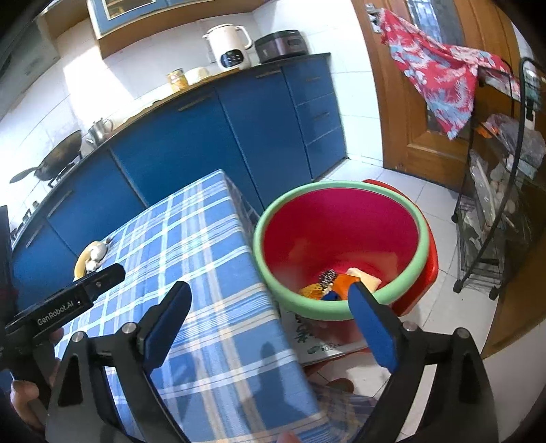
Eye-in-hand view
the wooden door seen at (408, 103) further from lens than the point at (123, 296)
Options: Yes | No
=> Yes
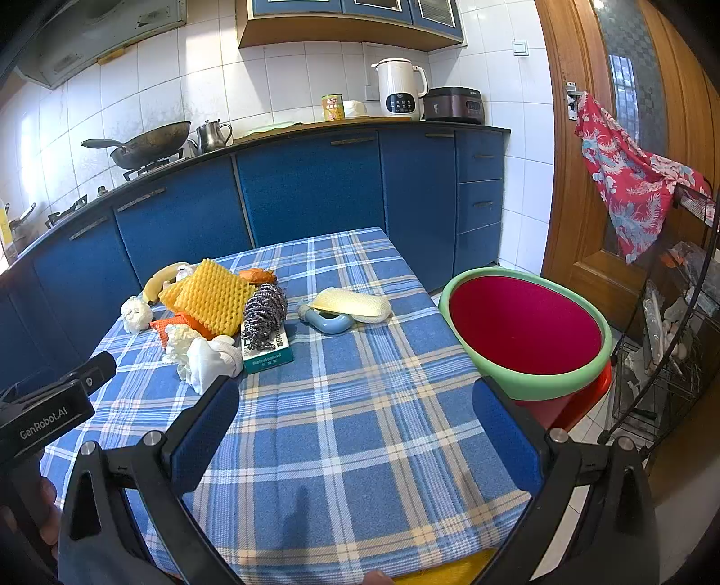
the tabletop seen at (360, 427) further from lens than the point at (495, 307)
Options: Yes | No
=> No
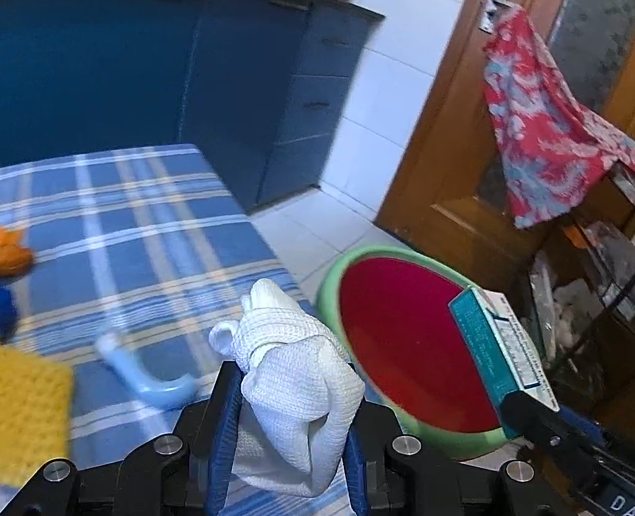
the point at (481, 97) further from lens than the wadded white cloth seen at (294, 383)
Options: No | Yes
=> Yes
